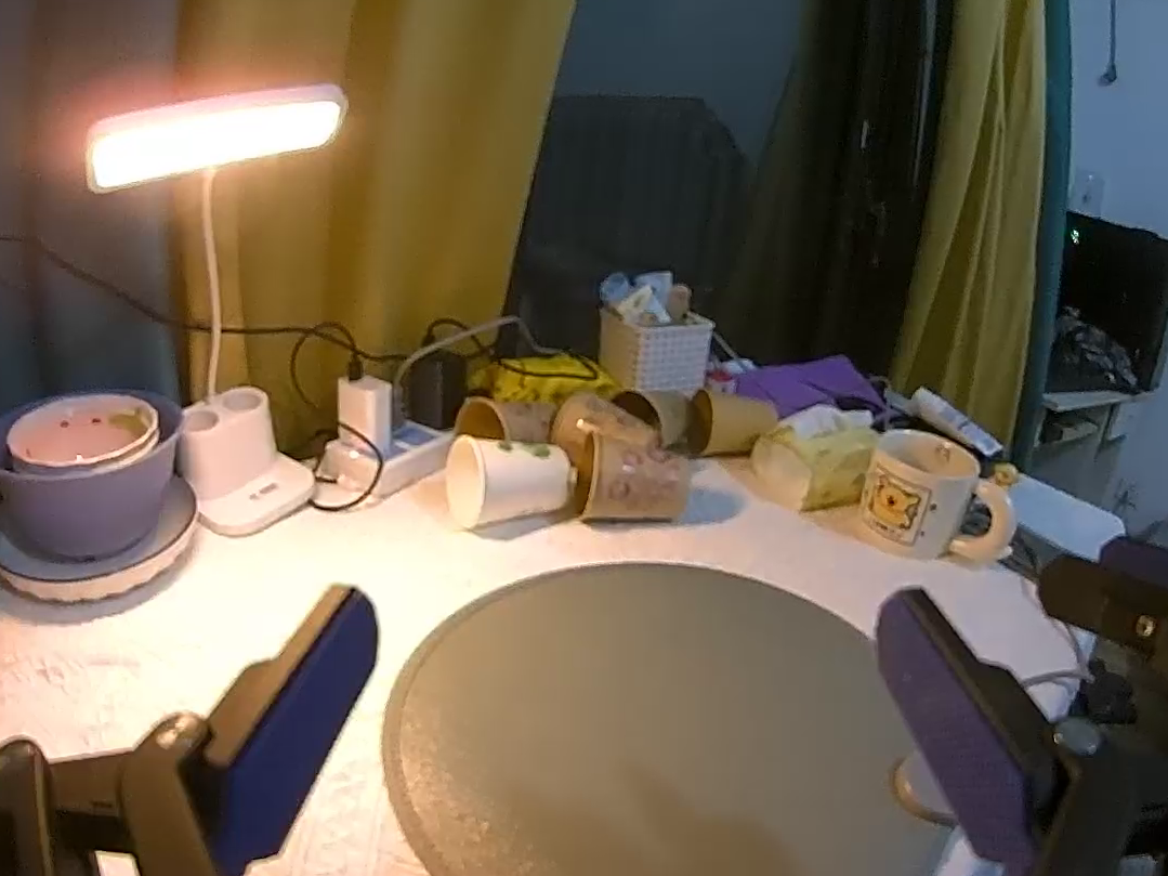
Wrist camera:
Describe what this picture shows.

Two gripper jaws reach over a white table with a round grey mat, several cups lying on their sides, a cartoon mug, stacked bowls and a lit desk lamp in front of yellow curtains.

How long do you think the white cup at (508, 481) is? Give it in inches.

4.2 inches

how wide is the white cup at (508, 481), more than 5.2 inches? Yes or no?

No

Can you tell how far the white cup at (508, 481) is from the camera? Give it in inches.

19.2 inches

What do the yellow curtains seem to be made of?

Fabric

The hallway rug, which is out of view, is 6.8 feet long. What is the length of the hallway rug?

6.8 feet

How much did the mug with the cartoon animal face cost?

The photo can't tell us what the mug cost.

